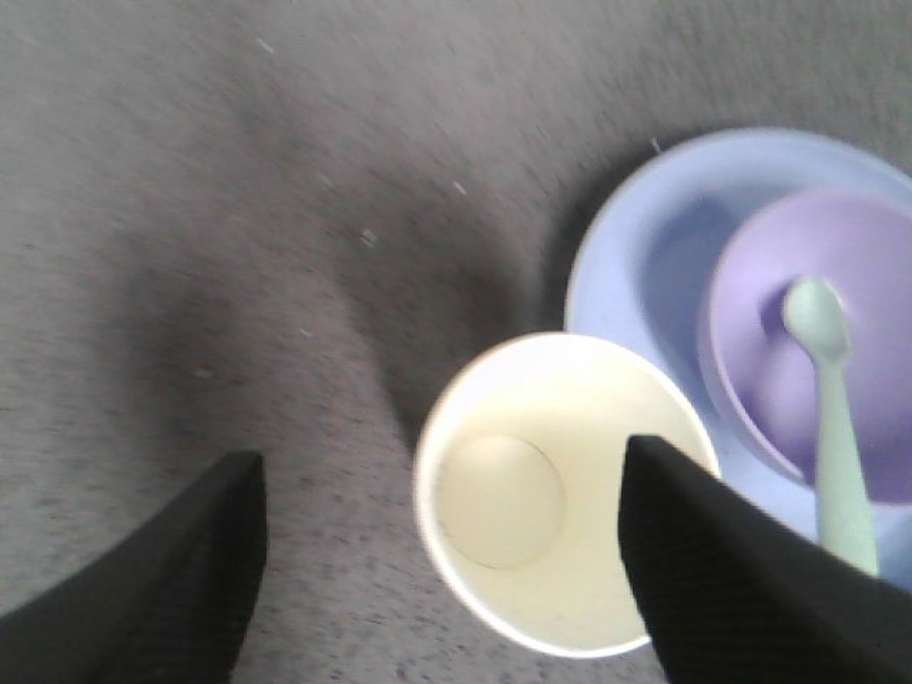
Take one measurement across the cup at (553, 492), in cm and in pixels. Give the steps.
Real size ≈ 9.4 cm
Opposite edges: (496, 630), (615, 345)
Apparent size = sqrt((615 - 496)^2 + (630 - 345)^2) = 309 px
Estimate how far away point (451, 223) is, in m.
0.355
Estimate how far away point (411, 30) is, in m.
0.386
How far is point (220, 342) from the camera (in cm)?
32.9
